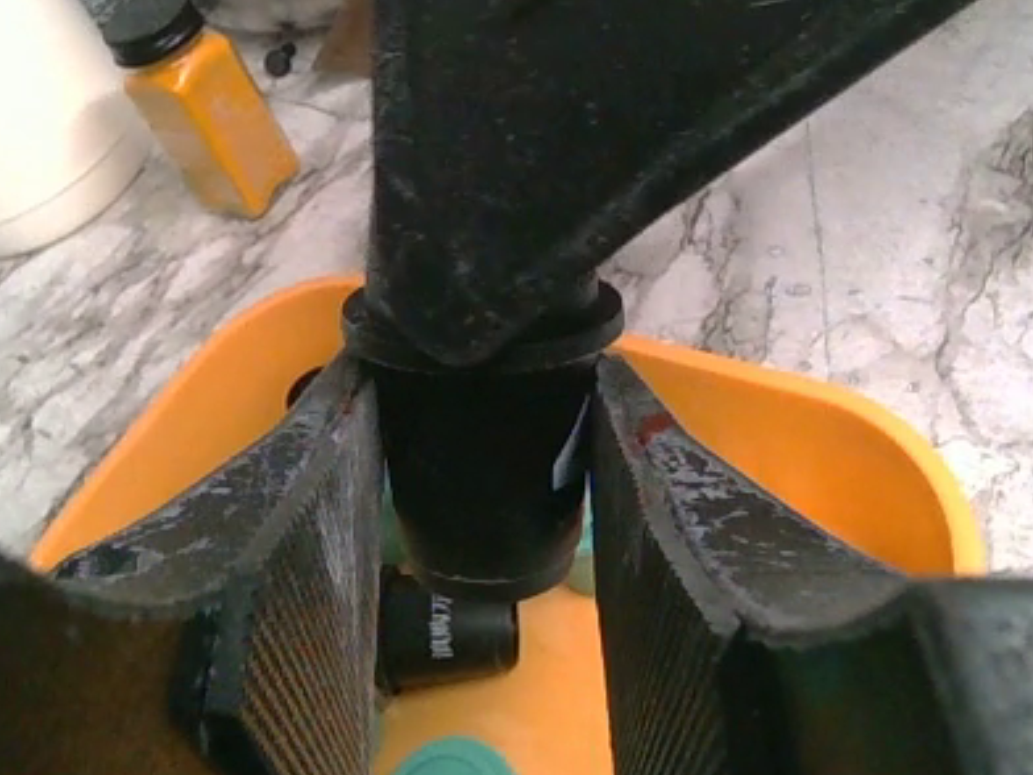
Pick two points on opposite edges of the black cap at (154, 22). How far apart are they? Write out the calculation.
True size: about 4.0 cm
Edges: (108, 47), (191, 2)
Size in pixels = sqrt((191 - 108)^2 + (47 - 2)^2) = 94 px
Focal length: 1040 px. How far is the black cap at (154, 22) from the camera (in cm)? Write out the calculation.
Depth = focal length * true size / size in pixels = 1040 * 4.0 / 94 = 44.3 cm
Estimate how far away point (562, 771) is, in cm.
27.7
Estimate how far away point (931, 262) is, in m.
0.36
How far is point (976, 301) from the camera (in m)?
0.35
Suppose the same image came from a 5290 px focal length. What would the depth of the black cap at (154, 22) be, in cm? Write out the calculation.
Depth = focal length * true size / size in pixels = 5290 * 4.0 / 94 = 225.1 cm
